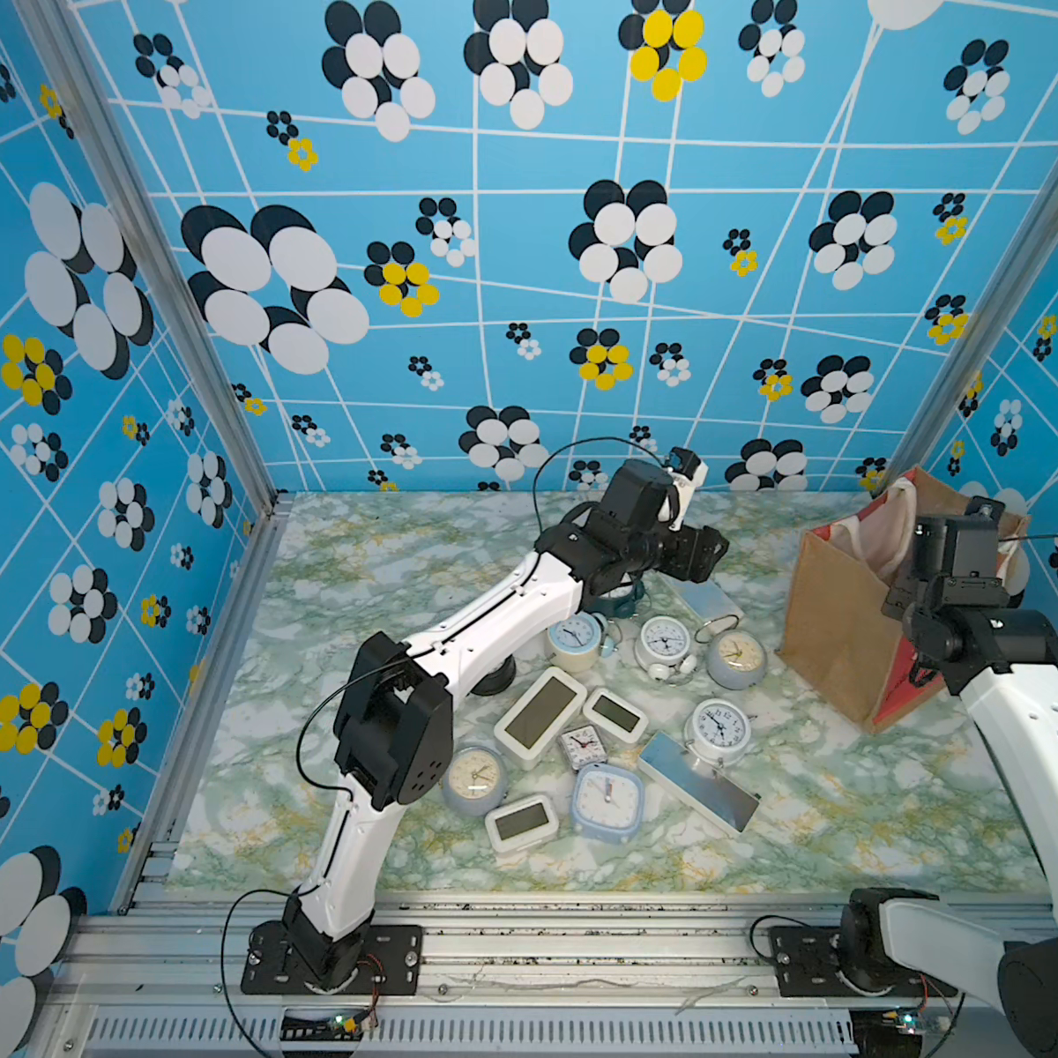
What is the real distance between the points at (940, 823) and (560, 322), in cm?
88.0
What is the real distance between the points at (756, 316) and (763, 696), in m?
0.574
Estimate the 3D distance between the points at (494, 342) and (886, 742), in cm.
83.5
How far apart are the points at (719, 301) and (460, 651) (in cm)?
72.2
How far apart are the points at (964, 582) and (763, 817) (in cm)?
44.3
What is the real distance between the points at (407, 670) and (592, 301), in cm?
67.3
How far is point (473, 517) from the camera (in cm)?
119.7
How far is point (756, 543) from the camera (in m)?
1.167
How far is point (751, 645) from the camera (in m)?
0.978
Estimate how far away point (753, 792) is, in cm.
86.5
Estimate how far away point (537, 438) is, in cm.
117.6
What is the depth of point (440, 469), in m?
1.229
